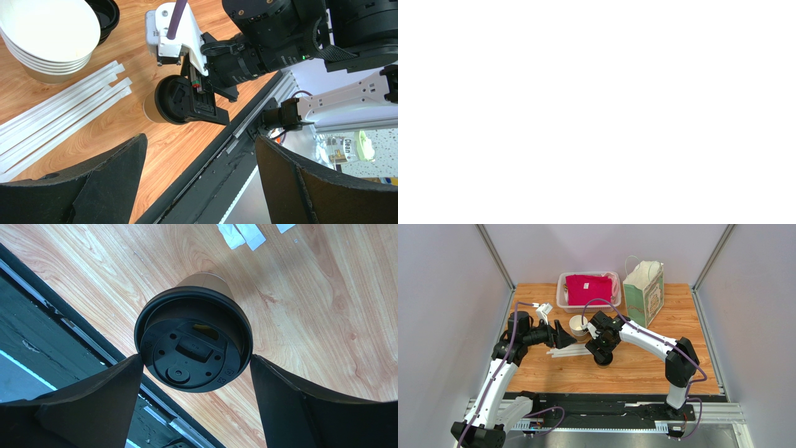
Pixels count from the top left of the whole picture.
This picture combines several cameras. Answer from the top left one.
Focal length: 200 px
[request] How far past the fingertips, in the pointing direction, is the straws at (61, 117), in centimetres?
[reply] 11.8
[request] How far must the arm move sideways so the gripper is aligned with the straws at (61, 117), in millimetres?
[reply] left by 224
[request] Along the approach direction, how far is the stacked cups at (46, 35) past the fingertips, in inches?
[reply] 4.4
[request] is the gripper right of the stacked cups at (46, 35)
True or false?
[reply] true
